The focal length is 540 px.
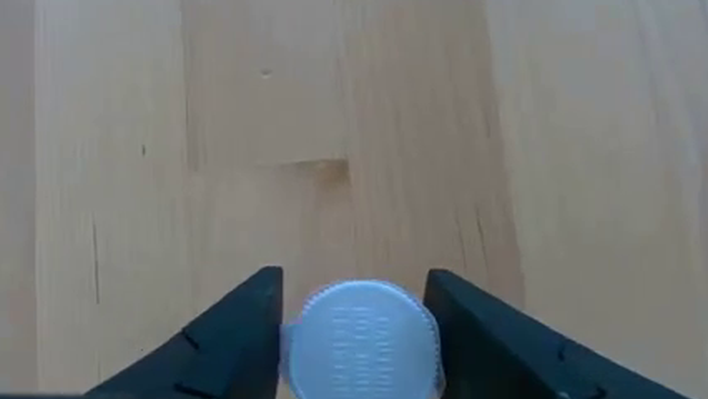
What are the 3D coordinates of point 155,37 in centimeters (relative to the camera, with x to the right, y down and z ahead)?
(-6.3, -5.2, 16.7)

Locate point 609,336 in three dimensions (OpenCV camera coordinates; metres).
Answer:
(0.073, 0.039, 0.160)

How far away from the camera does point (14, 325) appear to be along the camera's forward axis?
14.9 cm

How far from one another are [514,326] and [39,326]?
13.7cm

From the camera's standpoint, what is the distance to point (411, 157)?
0.165 metres

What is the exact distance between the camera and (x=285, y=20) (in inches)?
6.70

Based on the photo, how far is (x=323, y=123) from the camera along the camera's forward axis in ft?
0.542

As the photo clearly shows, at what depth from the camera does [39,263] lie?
6.00 inches

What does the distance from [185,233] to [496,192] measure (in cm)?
9.4

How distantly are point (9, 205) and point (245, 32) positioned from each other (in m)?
0.090

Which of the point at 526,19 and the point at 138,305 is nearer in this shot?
the point at 138,305

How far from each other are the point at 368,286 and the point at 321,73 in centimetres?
9.3

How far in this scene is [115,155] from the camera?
0.159 m

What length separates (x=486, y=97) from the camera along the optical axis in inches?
6.70

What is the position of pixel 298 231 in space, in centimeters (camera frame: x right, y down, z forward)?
(-1.7, 1.0, 15.9)

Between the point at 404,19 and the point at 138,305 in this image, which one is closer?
the point at 138,305

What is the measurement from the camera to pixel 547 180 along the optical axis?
167 mm

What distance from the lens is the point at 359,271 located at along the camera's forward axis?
0.520ft

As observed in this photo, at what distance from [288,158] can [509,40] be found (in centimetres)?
7.9

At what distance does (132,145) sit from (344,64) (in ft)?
0.232

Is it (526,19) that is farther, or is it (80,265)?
(526,19)
